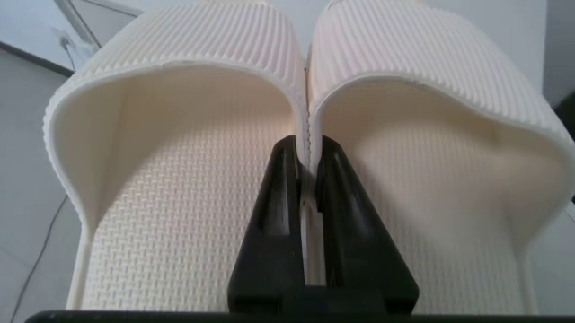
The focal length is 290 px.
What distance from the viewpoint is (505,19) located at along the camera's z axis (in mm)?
401

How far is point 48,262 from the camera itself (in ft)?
3.835

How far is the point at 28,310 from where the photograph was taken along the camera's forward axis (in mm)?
1078

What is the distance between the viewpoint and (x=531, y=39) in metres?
0.381
